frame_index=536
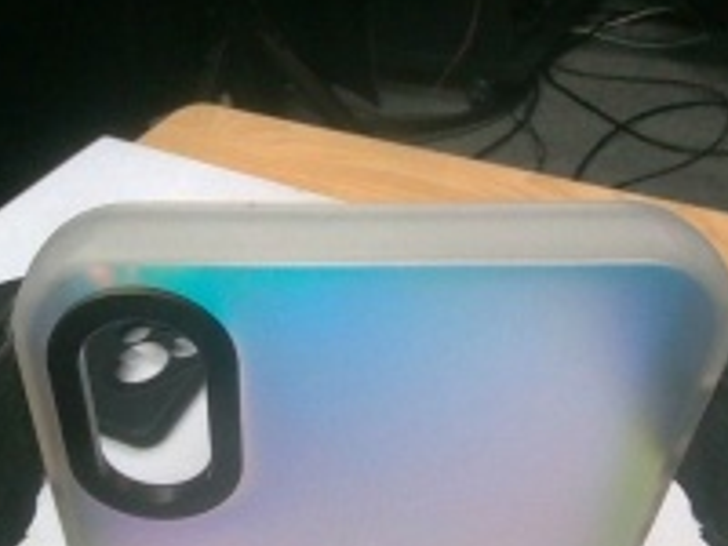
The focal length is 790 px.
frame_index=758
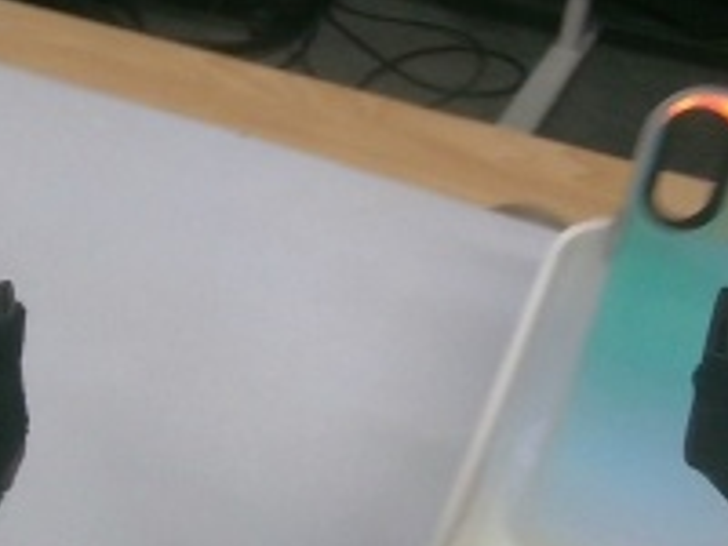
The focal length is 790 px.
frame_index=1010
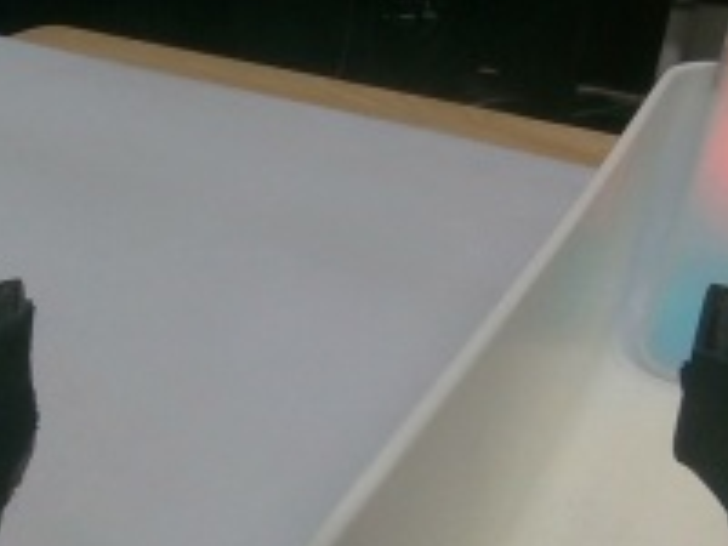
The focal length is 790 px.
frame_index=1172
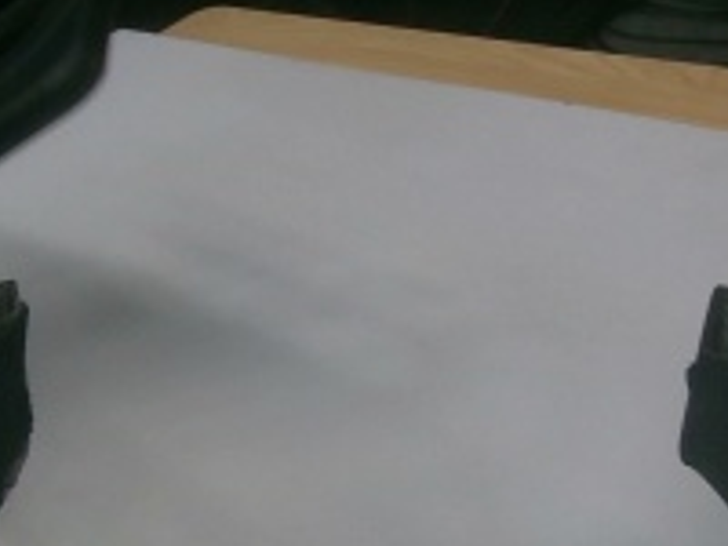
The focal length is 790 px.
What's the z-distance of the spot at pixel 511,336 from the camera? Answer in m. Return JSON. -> {"estimate_m": 0.31}
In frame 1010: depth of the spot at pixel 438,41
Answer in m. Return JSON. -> {"estimate_m": 2.02}
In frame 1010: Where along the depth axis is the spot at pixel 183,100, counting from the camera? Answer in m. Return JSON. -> {"estimate_m": 0.50}
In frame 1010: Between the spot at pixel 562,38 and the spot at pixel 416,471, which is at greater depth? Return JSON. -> {"estimate": "spot at pixel 562,38"}
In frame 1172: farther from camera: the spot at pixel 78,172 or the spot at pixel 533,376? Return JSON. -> {"estimate": "spot at pixel 78,172"}
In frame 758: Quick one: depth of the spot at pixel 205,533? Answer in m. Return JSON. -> {"estimate_m": 0.26}
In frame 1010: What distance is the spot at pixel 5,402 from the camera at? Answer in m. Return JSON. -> {"estimate_m": 0.08}
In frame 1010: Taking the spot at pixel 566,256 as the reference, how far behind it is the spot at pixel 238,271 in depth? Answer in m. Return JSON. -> {"estimate_m": 0.15}
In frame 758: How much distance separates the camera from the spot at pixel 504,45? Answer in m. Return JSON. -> {"estimate_m": 1.76}
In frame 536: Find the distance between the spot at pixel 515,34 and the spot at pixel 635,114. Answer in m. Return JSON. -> {"estimate_m": 0.29}
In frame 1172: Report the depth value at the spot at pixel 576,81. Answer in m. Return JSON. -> {"estimate_m": 0.49}
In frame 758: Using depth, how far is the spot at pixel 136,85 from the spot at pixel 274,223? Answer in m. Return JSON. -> {"estimate_m": 0.18}
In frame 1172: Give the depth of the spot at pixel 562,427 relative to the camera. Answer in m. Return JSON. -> {"estimate_m": 0.28}
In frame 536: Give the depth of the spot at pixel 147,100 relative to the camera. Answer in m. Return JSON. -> {"estimate_m": 1.49}
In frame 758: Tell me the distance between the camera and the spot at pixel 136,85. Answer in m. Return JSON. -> {"estimate_m": 0.48}
